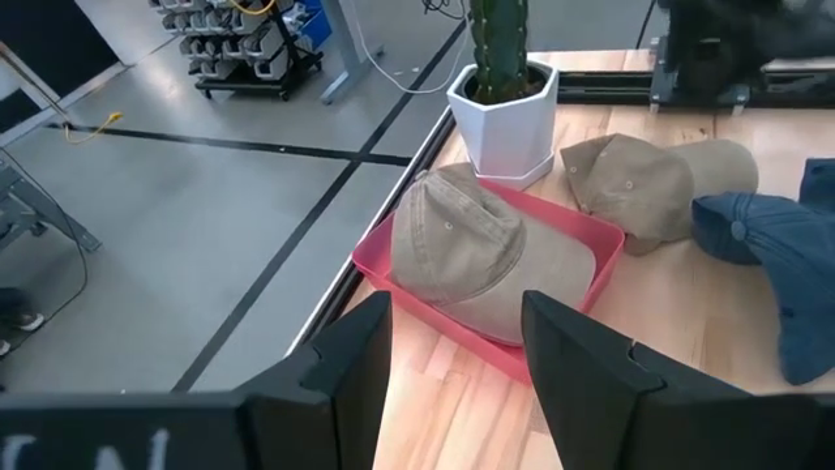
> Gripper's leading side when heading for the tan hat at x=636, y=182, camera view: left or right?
right
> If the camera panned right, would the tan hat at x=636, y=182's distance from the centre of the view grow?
no
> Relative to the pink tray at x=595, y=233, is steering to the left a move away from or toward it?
away from
